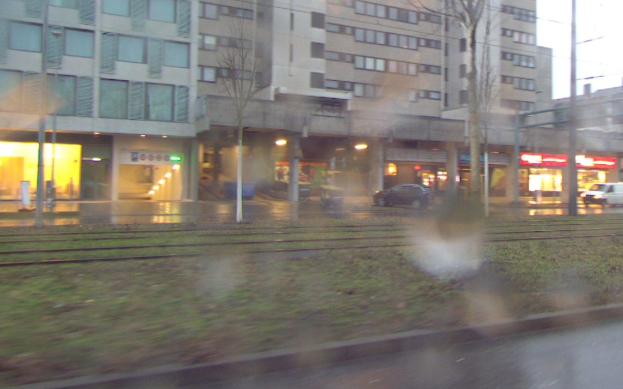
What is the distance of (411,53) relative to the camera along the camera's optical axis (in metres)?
57.2

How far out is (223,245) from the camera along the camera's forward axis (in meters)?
9.81

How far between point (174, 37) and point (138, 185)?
2255cm

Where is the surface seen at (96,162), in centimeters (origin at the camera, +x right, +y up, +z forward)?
(-1402, 207, 3673)

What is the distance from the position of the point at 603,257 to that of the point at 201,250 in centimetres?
651

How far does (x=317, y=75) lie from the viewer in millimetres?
50334

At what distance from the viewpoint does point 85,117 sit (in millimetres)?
34158

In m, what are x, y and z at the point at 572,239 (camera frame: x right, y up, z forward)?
(5.60, -0.94, 11.15)

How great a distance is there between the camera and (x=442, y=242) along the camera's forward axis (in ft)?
33.2

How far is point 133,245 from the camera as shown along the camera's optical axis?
957 cm

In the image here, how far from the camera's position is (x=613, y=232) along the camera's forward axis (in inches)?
501

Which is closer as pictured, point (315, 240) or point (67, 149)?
point (315, 240)

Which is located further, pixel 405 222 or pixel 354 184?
pixel 354 184

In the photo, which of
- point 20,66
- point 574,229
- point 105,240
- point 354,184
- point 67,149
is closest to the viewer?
point 105,240

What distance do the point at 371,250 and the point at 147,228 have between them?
6.21m

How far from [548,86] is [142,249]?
78115 mm

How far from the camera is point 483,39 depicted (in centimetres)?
646

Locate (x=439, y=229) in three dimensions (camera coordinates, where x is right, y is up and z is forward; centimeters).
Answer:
(317, -84, 1307)

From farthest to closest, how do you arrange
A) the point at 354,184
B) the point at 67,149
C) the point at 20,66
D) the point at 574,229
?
the point at 354,184 → the point at 67,149 → the point at 20,66 → the point at 574,229

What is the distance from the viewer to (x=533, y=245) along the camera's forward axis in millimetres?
10186

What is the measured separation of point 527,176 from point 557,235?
48.5 m

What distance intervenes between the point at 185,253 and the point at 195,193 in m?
29.2

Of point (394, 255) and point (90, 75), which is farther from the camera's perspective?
point (90, 75)
